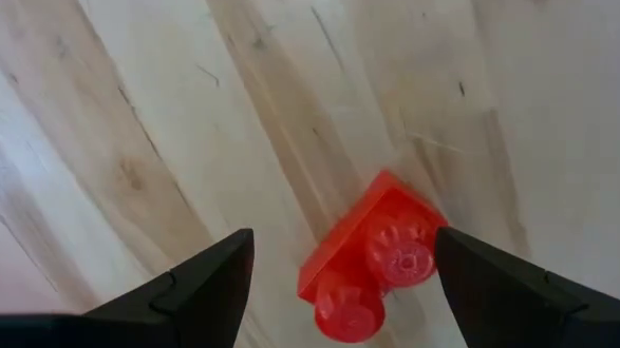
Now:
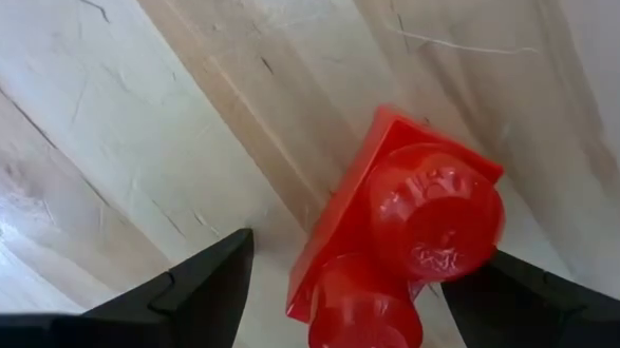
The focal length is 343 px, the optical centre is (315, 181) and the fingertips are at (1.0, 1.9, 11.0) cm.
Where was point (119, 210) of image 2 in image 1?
[191, 205]
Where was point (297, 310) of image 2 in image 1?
[306, 293]
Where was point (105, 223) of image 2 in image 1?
[179, 212]
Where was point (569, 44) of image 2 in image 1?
[504, 155]
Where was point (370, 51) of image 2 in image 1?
[381, 135]
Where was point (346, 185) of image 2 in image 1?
[351, 217]
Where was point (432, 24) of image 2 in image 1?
[423, 128]
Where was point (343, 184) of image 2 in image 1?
[349, 216]
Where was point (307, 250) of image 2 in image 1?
[316, 255]
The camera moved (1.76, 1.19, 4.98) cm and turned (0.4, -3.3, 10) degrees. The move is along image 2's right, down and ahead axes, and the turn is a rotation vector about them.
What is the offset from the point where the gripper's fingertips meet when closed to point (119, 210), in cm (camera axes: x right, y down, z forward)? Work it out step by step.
Match in image 1: (191, 205)
Lens distortion: small
Without the rotation = (191, 205) rotated by (-0.4, 3.3, -10) degrees = (219, 226)
Disparity in x = 219 - 119 = 100 px
Pixels from centre = 219 - 315 = -96 px
Depth = (focal length * move right - pixels from centre * move ahead) / disparity = (343 * 1.76 - (-96) * 4.98) / 100 = (603.68 - (-478.08)) / 100 = 1081.76 / 100 = 10.8 cm
Right of the camera = (x - centre x) * depth / focal length = (119 - 315) * 10.8 / 343 = -6.2 cm
Down from the camera = (y - centre y) * depth / focal length = (210 - 181) * 10.8 / 343 = 0.9 cm
From the fingertips = (right, down, depth) - fingertips = (-6.2, 0.9, 10.8) - (1.0, 1.9, 11.0) = (-7.2, -1.0, -0.2) cm
Between the fingers? no
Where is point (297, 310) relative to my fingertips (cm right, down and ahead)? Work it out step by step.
Match in image 1: (306, 293)
Lens distortion: small
Without the rotation = (306, 293) rotated by (-0.4, 3.3, -10) degrees = (346, 294)
Disparity in x = 346 - 297 = 49 px
Pixels from centre = 346 - 315 = 31 px
Depth = (focal length * move right - pixels from centre * move ahead) / disparity = (343 * 1.76 - 31 * 4.98) / 49 = (603.68 - 154.38) / 49 = 449.3 / 49 = 9.2 cm
Right of the camera = (x - centre x) * depth / focal length = (297 - 315) * 9.2 / 343 = -0.5 cm
Down from the camera = (y - centre y) * depth / focal length = (310 - 181) * 9.2 / 343 = 3.5 cm
From the fingertips = (right, down, depth) - fingertips = (-0.5, 3.5, 9.2) - (1.0, 1.9, 11.0) = (-1.5, 1.6, -1.8) cm
Between the fingers? yes
